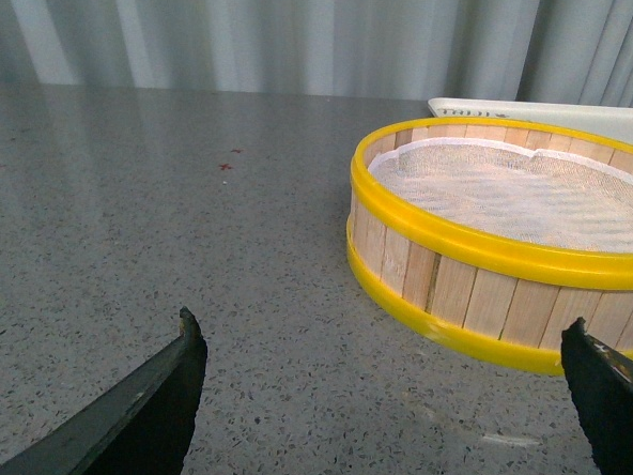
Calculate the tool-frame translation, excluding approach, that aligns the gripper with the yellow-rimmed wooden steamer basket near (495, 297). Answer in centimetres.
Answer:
right: 6.2 cm and down: 4.6 cm
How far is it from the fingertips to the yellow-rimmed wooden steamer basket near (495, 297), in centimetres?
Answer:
11.2 cm
